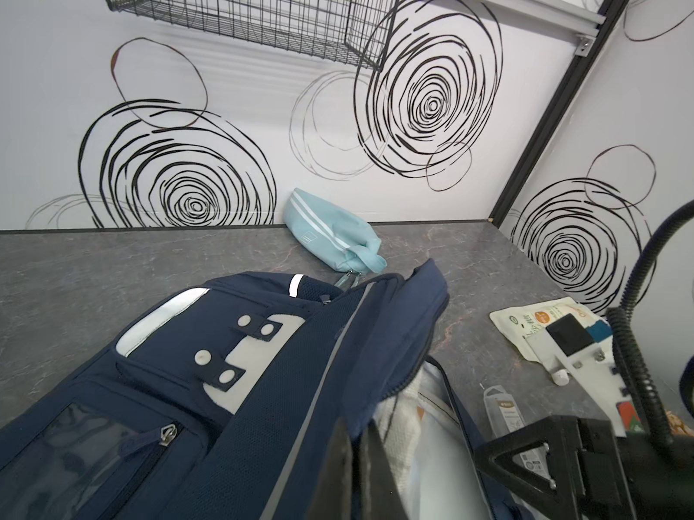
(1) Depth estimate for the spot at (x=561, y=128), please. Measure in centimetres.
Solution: Roughly 67.0 centimetres.
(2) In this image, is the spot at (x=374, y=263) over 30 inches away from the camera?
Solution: No.
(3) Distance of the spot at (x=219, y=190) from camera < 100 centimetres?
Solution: Yes.
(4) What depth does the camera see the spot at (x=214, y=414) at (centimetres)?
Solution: Roughly 26.5 centimetres.
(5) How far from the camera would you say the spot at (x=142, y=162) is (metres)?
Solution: Roughly 0.511 metres.
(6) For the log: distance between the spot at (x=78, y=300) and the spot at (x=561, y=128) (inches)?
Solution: Roughly 38.0 inches.
